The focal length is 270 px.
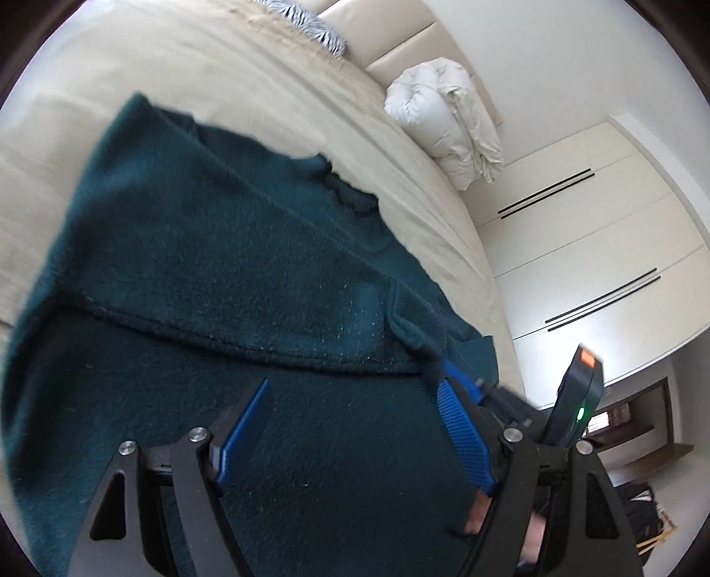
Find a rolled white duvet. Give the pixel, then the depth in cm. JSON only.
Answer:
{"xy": [448, 115], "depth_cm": 87.7}

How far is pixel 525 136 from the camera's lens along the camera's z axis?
1499 mm

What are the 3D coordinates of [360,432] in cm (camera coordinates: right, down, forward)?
(0.6, 8.8, 17.7)

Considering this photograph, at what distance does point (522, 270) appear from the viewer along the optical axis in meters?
1.56

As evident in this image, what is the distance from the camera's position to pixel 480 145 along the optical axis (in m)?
0.97

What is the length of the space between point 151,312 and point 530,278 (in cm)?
191.1

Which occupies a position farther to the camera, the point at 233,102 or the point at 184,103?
the point at 233,102

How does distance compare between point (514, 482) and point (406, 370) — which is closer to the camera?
point (514, 482)

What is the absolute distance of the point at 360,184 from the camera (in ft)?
1.17

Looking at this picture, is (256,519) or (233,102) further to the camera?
(233,102)

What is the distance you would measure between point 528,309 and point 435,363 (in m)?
1.61

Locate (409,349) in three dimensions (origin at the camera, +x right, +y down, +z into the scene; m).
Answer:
(0.053, 0.039, 0.246)

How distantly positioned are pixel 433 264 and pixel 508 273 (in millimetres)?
1504

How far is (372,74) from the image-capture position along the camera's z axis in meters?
1.13

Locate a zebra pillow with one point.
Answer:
[306,22]

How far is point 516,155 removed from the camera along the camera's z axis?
168.3 cm

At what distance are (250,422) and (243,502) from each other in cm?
6.0

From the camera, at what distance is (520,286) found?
155.1 cm

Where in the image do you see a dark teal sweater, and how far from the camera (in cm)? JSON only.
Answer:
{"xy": [222, 275], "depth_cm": 13.6}

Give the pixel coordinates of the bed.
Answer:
(133, 57)

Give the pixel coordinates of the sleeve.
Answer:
[413,328]

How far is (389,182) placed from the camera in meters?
0.47
